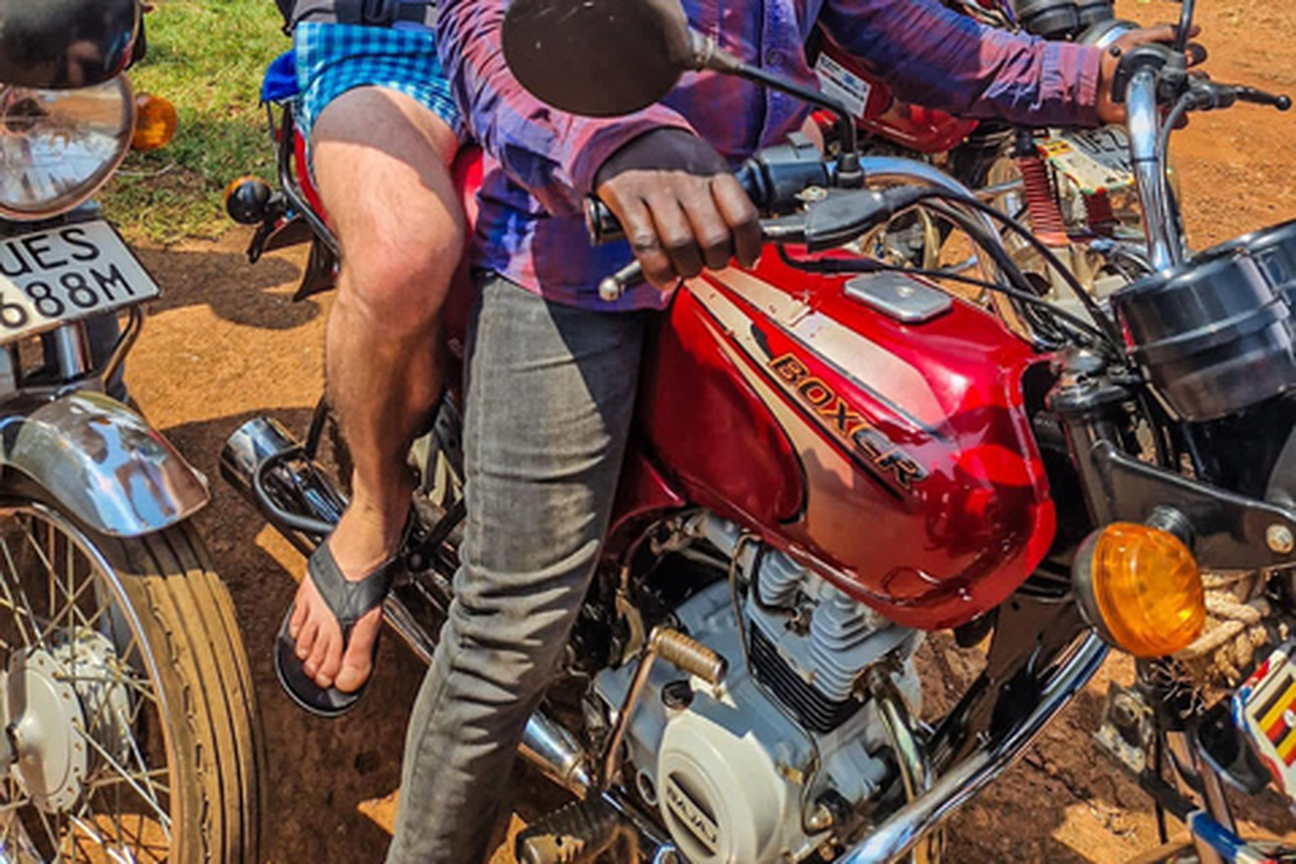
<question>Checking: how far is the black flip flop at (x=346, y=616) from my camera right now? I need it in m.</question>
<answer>approx. 2.182 m</answer>
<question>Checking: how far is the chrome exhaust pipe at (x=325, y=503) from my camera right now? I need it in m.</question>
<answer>approx. 2.403 m</answer>
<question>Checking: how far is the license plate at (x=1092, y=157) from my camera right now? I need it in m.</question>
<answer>approx. 3.266 m</answer>
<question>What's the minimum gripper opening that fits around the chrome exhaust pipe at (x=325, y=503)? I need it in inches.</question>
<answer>approx. 3.0 in</answer>
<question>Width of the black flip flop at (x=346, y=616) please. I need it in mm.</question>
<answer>approx. 109 mm</answer>
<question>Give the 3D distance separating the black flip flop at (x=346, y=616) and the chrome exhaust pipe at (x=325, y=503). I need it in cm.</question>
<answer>approx. 26.0 cm</answer>
